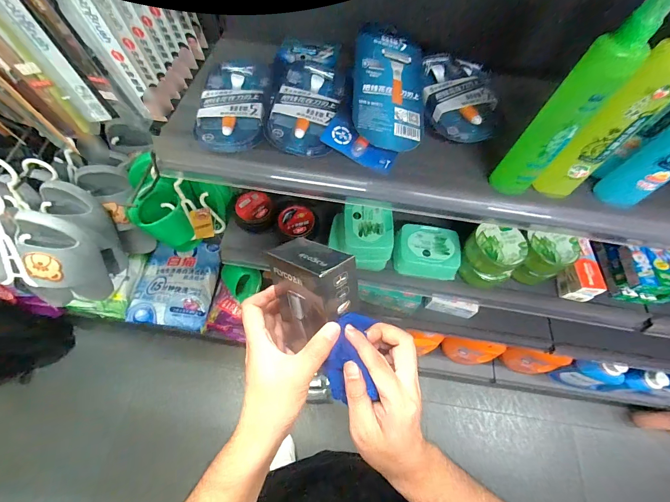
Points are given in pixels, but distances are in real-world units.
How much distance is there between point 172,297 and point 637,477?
1.95m

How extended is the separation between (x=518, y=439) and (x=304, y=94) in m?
1.46

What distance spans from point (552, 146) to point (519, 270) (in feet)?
1.23

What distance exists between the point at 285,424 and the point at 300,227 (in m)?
0.42

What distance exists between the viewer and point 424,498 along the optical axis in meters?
0.27

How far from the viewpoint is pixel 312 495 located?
333 millimetres

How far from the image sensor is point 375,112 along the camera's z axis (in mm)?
383

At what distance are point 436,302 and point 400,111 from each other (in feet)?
1.98

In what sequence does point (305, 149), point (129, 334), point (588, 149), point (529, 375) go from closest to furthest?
point (588, 149) < point (305, 149) < point (529, 375) < point (129, 334)

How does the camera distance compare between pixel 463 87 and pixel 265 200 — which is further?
pixel 265 200

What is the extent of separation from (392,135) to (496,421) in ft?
4.36

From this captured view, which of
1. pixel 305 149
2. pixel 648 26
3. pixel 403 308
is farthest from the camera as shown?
pixel 403 308

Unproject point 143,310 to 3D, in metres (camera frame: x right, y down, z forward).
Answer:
(-0.744, 0.231, 1.196)

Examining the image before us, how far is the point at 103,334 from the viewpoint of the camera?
135.4cm

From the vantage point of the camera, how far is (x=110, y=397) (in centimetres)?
131.0

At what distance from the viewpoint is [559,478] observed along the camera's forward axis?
3.892 feet

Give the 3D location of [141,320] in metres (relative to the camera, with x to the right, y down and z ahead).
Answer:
(-0.741, 0.266, 1.179)

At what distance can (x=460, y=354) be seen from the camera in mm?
1117

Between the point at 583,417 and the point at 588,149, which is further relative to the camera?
the point at 583,417

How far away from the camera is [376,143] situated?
388 millimetres

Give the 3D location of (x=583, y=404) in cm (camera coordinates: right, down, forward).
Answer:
(99.4, 61.4, 123.2)

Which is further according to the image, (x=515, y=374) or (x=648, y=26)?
(x=515, y=374)

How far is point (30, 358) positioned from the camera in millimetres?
1290
